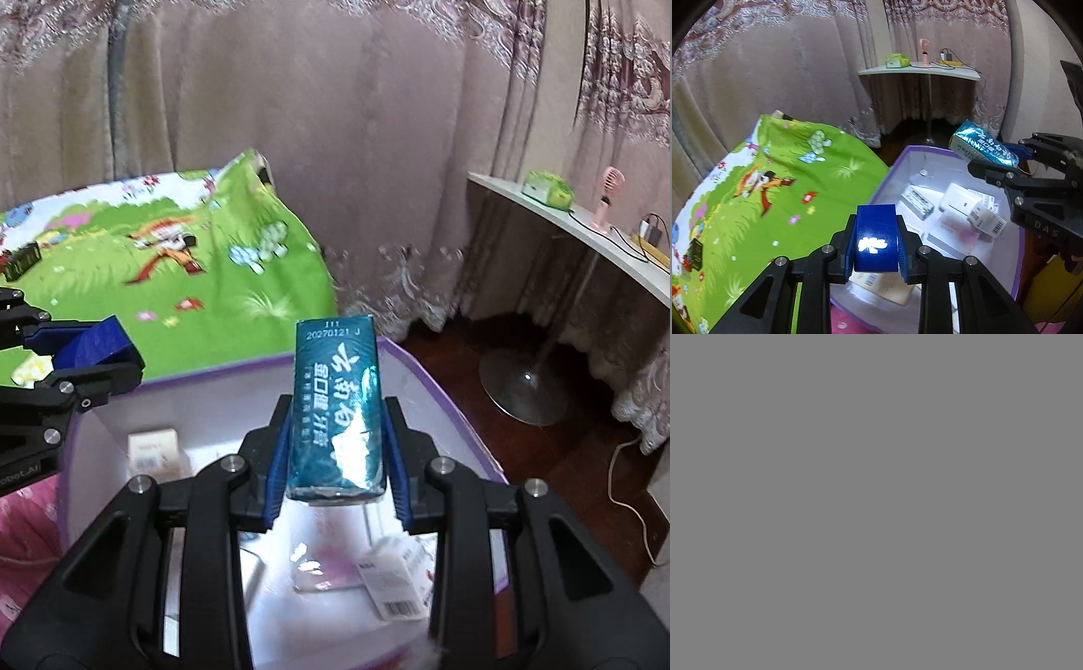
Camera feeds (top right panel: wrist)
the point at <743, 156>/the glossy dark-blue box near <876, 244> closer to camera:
the glossy dark-blue box near <876, 244>
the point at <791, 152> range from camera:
37 cm
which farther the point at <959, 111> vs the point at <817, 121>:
the point at <959, 111>
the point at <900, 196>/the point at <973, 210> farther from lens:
the point at <900, 196>
